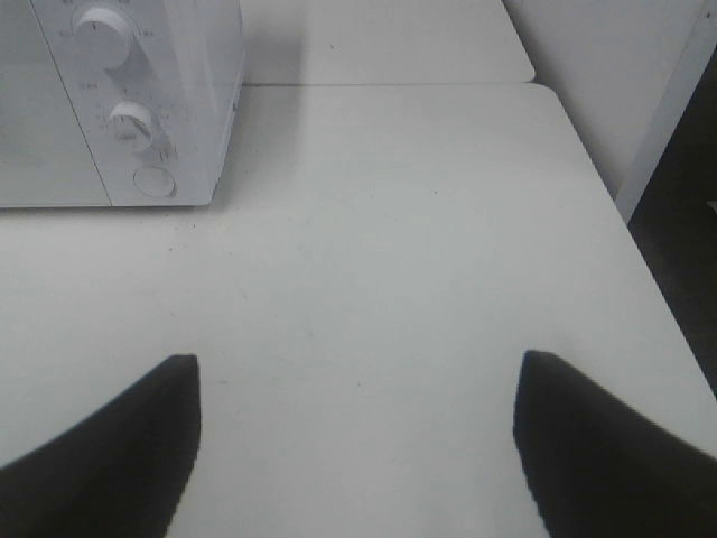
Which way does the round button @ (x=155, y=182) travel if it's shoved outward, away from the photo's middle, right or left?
left
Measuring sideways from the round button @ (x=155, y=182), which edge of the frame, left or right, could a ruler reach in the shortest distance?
left
